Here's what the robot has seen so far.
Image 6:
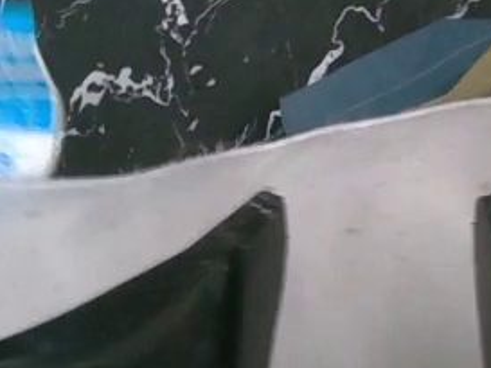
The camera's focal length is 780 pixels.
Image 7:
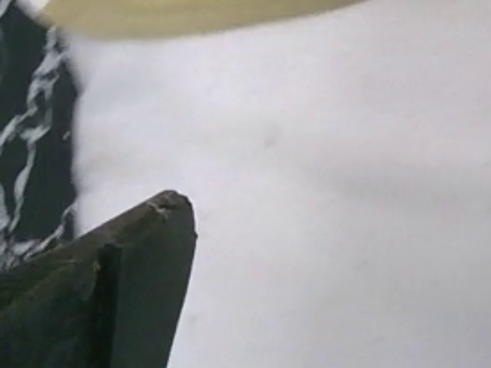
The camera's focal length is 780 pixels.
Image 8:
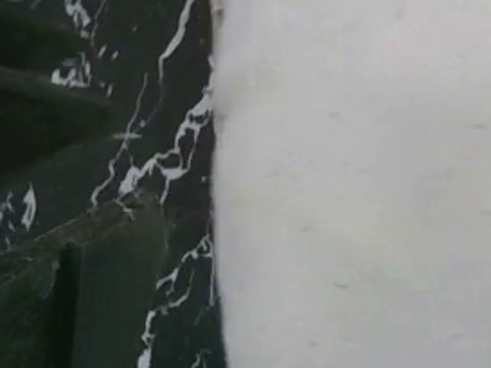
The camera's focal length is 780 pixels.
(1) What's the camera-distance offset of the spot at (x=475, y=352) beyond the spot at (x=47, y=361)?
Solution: 9 cm
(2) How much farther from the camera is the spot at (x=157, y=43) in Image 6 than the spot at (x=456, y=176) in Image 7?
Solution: 20 cm
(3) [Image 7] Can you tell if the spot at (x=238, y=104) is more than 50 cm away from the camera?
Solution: nope
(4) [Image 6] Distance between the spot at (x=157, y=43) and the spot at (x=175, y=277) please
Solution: 33 cm
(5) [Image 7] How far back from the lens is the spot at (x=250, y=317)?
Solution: 26 cm
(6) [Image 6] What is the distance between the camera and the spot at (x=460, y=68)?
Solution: 34 cm
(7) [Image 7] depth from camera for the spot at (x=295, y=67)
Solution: 23 cm
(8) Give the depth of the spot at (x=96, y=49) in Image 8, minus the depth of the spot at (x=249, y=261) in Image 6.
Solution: 42 cm
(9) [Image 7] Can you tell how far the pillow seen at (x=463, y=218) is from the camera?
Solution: 23 cm
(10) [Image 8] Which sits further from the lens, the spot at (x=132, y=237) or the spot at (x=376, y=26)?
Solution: the spot at (x=376, y=26)
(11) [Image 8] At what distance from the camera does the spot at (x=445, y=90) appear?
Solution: 21 cm
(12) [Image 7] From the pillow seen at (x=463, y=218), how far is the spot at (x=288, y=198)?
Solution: 5 cm
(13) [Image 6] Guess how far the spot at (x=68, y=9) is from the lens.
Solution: 45 cm
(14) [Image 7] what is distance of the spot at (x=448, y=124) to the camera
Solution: 22 cm
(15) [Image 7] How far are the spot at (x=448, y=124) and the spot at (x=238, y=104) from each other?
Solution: 6 cm
